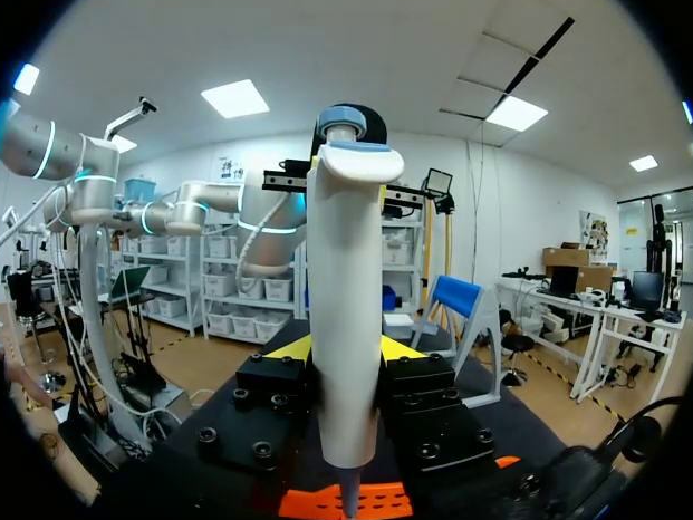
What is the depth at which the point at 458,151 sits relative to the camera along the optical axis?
2.618m

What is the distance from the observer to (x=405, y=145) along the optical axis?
265.4cm

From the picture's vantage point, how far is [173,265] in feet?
9.236

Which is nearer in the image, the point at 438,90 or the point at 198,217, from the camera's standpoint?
the point at 198,217

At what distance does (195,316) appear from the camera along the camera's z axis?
2431 mm

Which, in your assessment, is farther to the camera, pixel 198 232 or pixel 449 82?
pixel 449 82

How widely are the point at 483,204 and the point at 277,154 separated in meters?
2.760

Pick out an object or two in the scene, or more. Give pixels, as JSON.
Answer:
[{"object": "pipette", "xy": [349, 325]}]

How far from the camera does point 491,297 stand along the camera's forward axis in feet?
1.233

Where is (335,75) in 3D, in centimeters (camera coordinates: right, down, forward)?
(-10.4, -165.3, 163.7)

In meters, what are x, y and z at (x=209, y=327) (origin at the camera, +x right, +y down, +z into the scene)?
(-1.602, 0.802, 2.341)

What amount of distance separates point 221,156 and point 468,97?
319.2 cm

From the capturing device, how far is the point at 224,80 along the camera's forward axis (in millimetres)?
1531

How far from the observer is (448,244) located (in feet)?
7.341

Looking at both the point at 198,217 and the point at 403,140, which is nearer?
the point at 198,217

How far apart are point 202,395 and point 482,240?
3.347 m

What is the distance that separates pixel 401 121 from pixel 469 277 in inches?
81.61

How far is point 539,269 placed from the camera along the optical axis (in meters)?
2.593
